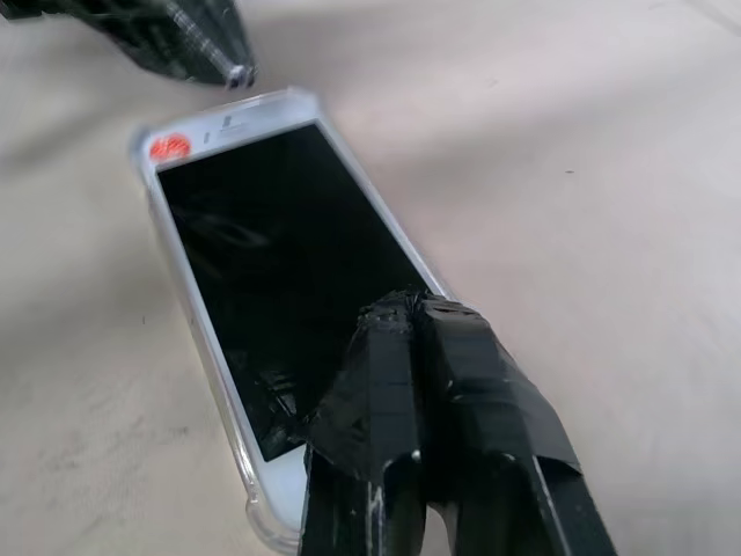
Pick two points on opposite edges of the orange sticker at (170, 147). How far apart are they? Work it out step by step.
Real size ≈ 1.3 cm
Edges: (151, 150), (190, 144)
Size in the image = √((190 - 151)² + (150 - 144)²) = 39 px
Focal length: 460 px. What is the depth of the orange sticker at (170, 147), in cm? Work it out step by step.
Distance from the camera = focal length × real size / size in the image = 460 × 1.3 / 39 = 15.3 cm
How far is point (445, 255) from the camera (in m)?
0.136
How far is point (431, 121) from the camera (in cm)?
16.9
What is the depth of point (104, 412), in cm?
11.8
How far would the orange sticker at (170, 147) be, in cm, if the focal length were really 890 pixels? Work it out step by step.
Distance from the camera = focal length × real size / size in the image = 890 × 1.3 / 39 = 29.7 cm
